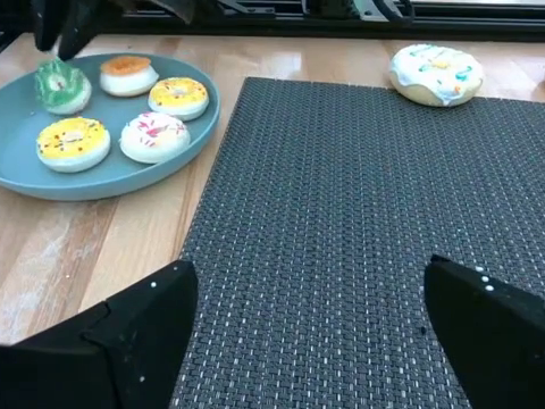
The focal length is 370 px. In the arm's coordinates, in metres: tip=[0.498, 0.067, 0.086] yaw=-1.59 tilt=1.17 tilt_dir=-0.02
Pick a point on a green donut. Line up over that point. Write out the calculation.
Green donut: at (60, 84)
Where the gripper would land: (298, 380)
Gap right in the image ~ -0.190 m
Gap up in the image ~ 0.223 m
Image right, in the arm's axes = (cos(yaw), sin(yaw)) = (cos(-1.59), sin(-1.59)) = (-0.019, -1.000)
Image up, in the arm's axes = (-sin(yaw), cos(yaw)) = (1.000, -0.019)
Move = gap right * image right + gap up * image up = -0.190 * (-0.019, -1.000) + 0.223 * (1.000, -0.019) = (0.227, 0.186) m
New position = tip + move = (0.498, 0.067) + (0.227, 0.186) = (0.725, 0.253) m
Distance to move = sqrt(0.227**2 + 0.186**2) = 0.293 m
Lined up to begin with (within 0.02 m)? 0.293 >= 0.02, so no
